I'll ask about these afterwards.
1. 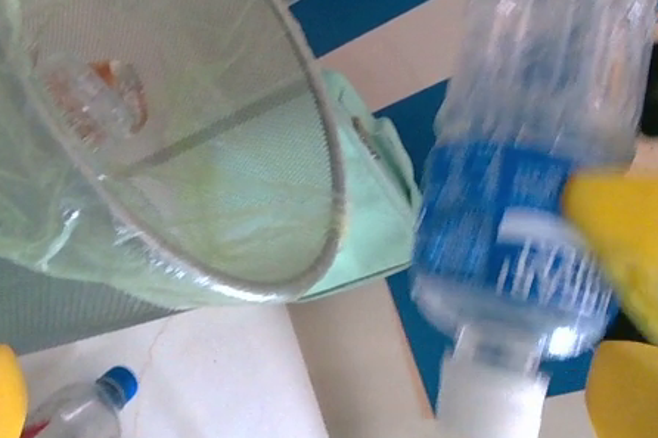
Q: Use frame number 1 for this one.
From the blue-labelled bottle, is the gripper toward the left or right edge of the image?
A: Left.
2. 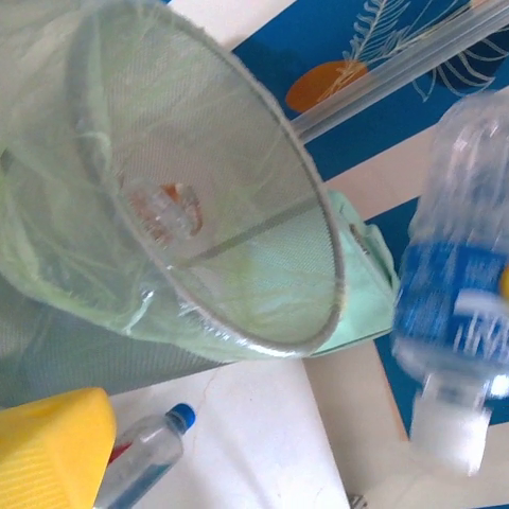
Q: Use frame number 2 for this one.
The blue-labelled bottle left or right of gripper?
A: Right.
